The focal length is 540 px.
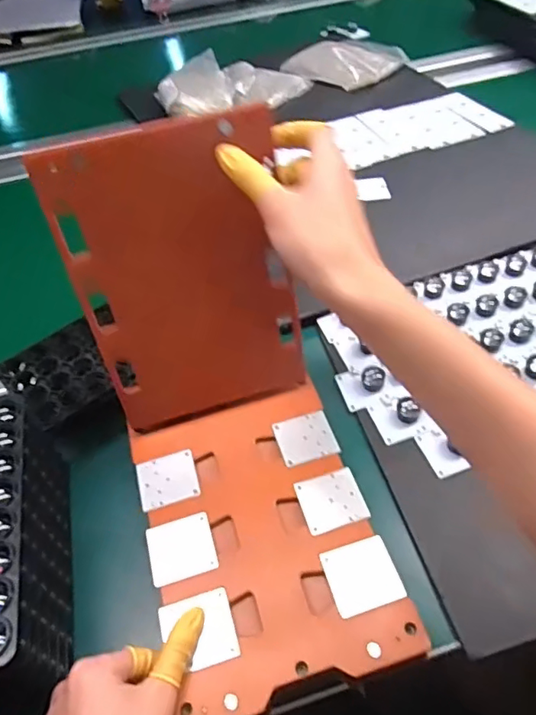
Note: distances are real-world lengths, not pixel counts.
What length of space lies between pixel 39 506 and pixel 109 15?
126.6 centimetres

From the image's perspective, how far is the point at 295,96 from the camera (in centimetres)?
91.8

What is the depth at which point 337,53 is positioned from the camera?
95.0 cm

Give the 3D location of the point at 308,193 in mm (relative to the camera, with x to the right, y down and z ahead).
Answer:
(24, -99, 325)

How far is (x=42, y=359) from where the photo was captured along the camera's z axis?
1.660 ft

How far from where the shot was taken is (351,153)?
773 millimetres

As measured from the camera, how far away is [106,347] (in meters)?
0.41

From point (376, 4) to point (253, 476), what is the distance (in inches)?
51.42

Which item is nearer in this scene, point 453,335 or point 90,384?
point 453,335

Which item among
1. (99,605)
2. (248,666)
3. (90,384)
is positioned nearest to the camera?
(248,666)

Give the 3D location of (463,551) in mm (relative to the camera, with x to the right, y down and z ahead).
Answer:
(156, 155, 430)

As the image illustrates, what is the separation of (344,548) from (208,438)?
0.483ft

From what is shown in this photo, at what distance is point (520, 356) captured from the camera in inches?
20.78

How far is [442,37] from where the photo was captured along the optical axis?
1.24 meters

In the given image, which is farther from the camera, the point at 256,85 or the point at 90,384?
the point at 256,85

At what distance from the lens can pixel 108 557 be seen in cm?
44.8

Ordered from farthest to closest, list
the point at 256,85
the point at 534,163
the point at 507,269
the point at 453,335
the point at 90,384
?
the point at 256,85, the point at 534,163, the point at 507,269, the point at 90,384, the point at 453,335

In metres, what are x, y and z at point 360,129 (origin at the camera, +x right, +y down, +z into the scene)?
(0.139, -0.344, 0.815)

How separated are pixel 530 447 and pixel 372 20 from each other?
4.425ft

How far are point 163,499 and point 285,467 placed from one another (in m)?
0.10

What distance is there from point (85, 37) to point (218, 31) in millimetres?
314

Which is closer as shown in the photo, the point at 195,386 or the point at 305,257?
the point at 305,257

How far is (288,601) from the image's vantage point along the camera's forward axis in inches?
14.71
